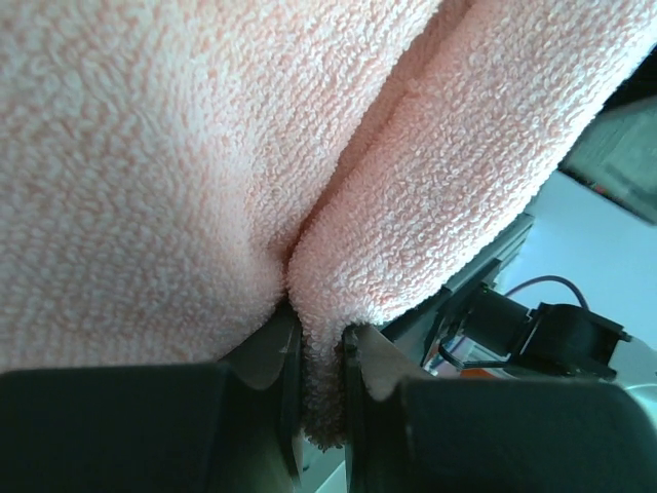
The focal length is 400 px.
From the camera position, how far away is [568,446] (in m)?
0.030

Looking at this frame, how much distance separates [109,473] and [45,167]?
0.052 metres

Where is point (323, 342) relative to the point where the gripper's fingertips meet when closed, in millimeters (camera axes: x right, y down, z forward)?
(0, 7, -34)

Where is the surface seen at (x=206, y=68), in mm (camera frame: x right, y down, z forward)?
(-23, -34, 74)

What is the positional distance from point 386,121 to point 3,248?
9.6 centimetres

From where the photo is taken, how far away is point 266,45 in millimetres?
82

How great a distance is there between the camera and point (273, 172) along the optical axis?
98 mm

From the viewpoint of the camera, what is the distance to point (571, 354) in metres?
0.374

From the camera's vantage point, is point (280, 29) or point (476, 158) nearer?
point (280, 29)

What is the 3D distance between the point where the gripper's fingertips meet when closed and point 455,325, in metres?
0.322

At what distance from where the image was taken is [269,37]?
81mm

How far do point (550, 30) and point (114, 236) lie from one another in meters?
0.112

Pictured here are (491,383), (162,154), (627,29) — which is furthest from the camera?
(627,29)

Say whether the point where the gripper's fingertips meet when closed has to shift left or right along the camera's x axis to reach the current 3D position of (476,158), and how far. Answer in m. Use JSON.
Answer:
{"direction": "right", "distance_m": 0.041}

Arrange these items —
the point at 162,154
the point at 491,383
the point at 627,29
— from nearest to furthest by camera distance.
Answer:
the point at 491,383 < the point at 162,154 < the point at 627,29

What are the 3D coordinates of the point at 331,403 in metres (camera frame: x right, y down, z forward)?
(0.000, 0.045, 0.117)

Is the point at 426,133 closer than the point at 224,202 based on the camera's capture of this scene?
No

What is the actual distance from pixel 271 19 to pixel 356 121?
35 millimetres

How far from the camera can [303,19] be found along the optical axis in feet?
0.274

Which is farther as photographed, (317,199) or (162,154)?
(317,199)

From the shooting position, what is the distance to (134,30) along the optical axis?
0.061 m

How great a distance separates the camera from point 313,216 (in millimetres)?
121

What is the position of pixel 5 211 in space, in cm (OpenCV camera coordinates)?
(-5.0, -0.6, 6.1)

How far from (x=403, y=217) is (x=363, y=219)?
1.1cm

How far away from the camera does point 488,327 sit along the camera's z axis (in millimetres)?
431

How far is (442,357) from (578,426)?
17.48 inches

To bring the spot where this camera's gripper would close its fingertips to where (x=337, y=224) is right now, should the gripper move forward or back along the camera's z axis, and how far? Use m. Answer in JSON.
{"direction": "back", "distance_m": 0.034}
